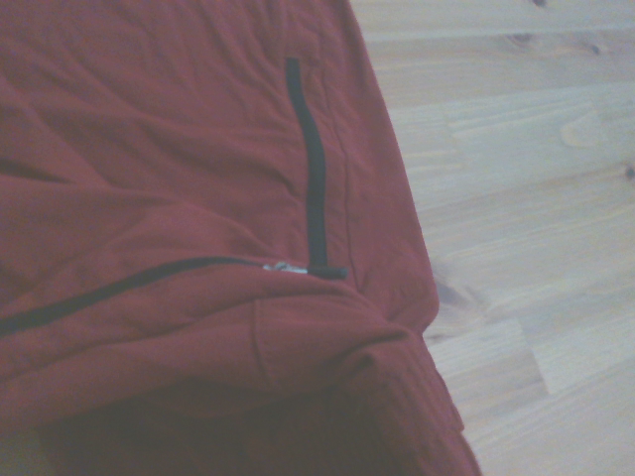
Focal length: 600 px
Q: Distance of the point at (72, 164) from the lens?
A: about 26.4 centimeters
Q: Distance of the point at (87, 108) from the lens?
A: about 27.6 centimeters
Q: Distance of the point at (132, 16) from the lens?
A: about 30.8 centimeters
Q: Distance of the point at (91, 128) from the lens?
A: about 27.4 centimeters
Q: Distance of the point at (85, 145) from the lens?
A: about 27.2 centimeters
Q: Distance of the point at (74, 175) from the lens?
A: about 26.2 centimeters
